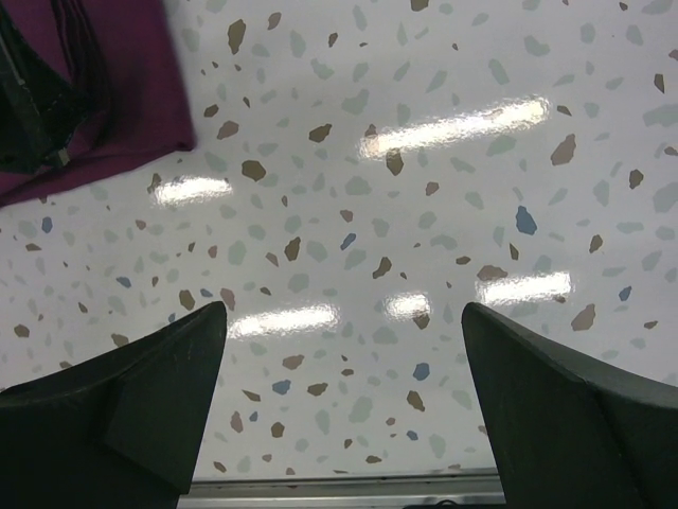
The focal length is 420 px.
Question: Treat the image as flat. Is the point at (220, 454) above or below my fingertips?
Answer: Below.

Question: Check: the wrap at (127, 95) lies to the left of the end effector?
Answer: Yes.

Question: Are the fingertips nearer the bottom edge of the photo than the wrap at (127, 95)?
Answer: Yes.

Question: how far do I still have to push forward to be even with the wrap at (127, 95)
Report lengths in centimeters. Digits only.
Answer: 21.9

